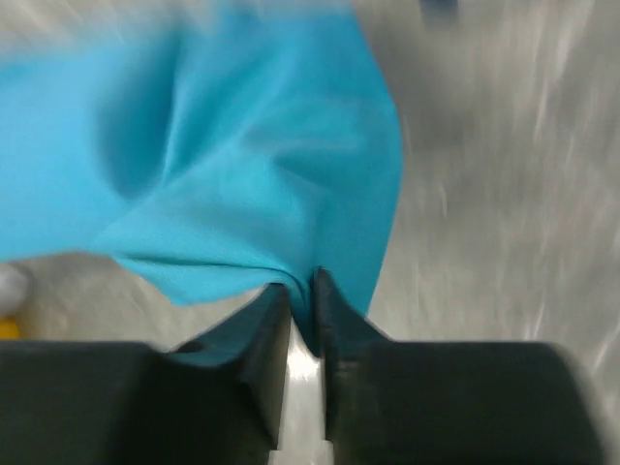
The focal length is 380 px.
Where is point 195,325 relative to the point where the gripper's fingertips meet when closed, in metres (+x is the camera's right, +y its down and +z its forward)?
(-0.120, 0.078, 0.239)

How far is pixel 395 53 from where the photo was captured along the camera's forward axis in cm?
31.9

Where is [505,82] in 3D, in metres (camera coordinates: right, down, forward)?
(0.144, -0.114, 0.291)

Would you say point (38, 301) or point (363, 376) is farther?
point (38, 301)

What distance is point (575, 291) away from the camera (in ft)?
0.899

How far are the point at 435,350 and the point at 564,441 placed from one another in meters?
0.011

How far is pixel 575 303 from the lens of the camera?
0.274 meters

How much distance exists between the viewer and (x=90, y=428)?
0.097 ft

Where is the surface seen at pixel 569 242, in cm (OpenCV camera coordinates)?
(18.4, 0.9, 27.6)

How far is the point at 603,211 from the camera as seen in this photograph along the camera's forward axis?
0.269 meters

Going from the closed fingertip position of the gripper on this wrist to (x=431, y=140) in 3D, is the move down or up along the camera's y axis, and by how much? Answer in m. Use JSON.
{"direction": "up", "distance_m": 0.091}

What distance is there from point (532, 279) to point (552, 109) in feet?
0.417

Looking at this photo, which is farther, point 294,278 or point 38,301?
point 38,301

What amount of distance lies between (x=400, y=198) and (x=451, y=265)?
2.70 inches

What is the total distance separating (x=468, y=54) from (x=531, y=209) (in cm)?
13.1

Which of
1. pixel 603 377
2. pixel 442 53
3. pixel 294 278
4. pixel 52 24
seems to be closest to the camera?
pixel 294 278

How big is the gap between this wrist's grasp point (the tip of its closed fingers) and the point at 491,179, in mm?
209

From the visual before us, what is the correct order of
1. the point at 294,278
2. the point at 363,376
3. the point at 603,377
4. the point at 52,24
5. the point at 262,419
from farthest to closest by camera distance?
1. the point at 52,24
2. the point at 603,377
3. the point at 294,278
4. the point at 262,419
5. the point at 363,376

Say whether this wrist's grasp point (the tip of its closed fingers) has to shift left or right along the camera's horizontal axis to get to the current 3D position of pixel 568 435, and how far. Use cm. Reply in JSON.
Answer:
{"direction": "right", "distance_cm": 2.5}

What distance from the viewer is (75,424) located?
0.030 meters

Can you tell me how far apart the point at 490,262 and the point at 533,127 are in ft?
0.349

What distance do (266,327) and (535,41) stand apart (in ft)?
1.017

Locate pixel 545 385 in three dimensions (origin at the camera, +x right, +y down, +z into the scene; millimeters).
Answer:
(19, 13, 31)

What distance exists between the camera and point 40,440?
0.029m

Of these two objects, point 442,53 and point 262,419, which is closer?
point 262,419

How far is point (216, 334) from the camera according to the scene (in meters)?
0.084

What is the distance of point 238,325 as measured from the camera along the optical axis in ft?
0.296
